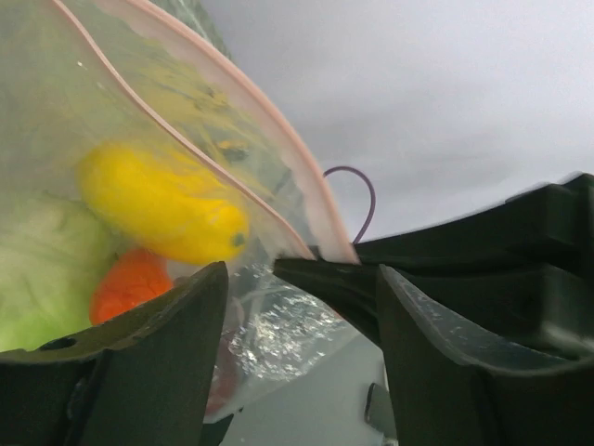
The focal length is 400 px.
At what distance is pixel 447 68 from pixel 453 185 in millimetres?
194

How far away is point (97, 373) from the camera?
2.44 inches

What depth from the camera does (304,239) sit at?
177 mm

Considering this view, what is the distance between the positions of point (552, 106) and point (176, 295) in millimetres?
582

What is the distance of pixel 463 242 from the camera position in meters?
0.142

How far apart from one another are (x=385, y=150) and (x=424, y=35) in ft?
0.610

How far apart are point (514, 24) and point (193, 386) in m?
0.548

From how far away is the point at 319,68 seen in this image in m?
0.594

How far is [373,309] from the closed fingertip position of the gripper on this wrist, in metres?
0.044

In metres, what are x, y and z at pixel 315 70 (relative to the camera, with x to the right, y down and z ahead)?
(0.028, -0.228, 0.598)

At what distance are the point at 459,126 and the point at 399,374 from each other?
55.4 centimetres

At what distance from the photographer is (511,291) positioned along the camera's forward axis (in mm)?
120

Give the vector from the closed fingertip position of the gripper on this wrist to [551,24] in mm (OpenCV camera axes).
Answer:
(302, -255, 310)

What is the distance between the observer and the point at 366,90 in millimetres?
593

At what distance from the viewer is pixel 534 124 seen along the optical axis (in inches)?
21.25

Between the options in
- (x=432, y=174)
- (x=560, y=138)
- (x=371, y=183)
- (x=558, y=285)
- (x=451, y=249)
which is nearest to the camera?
(x=558, y=285)

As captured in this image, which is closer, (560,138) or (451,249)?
(451,249)

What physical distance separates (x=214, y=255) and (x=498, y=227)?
13.6 cm

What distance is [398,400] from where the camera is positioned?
0.104m

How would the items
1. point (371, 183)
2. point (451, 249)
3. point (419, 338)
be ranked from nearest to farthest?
1. point (419, 338)
2. point (451, 249)
3. point (371, 183)

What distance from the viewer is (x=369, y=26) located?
0.531 m

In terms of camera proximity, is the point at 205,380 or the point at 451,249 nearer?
the point at 205,380

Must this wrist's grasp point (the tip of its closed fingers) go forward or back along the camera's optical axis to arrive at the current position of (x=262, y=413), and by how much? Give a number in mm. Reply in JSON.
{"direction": "forward", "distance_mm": 366}

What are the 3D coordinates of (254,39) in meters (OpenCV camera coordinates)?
(-0.062, -0.272, 0.597)

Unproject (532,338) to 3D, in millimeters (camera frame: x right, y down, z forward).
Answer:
(67, 33, 110)

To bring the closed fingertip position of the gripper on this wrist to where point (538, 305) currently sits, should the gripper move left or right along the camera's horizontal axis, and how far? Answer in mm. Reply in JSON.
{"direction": "right", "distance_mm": 68}
